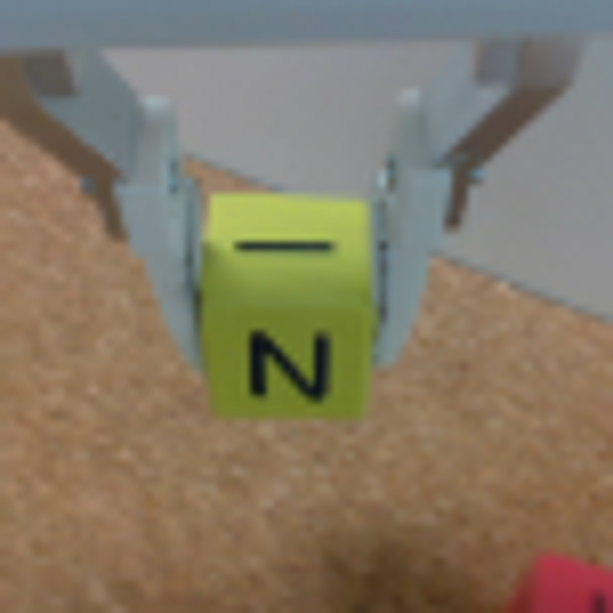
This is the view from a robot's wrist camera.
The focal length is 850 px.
Input: Could you estimate how far the spot at (536, 326) is from the camera?
Output: 337 mm
Input: Checking: how far is the spot at (326, 52) from my camera right now?
Output: 378 mm
Input: Which one is less deep in the scene, the spot at (584, 221) or the spot at (399, 544)?
Output: The spot at (399, 544)
Input: Estimate depth: the spot at (100, 471).
Output: 271 mm
Input: What's the length of the vector from the spot at (536, 326) to the spot at (326, 52)?
Output: 152 mm
Input: how far away is the spot at (600, 350) from the camera in this shot
Output: 332 mm
Input: distance camera the spot at (592, 68)
Output: 372 mm
